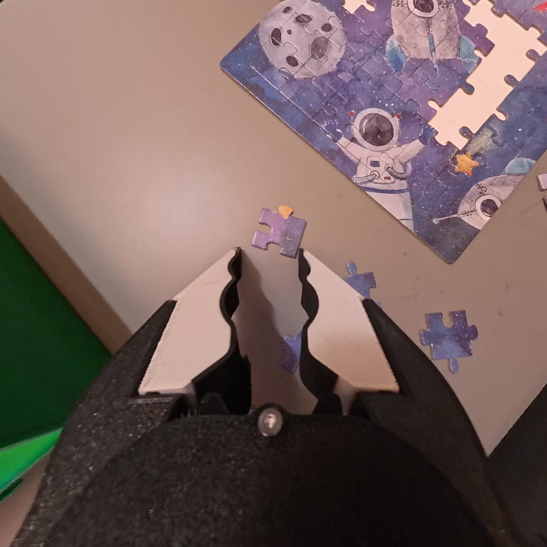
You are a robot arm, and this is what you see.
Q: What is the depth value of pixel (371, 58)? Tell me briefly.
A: 16.7 centimetres or so.
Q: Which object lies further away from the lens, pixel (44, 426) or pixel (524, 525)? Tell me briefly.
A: pixel (524, 525)
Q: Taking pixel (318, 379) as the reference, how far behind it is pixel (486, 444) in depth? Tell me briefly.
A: Pixel (486, 444) sits 7.7 centimetres further back.
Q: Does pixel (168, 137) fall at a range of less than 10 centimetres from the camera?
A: no
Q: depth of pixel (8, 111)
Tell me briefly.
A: 15.6 centimetres or so.
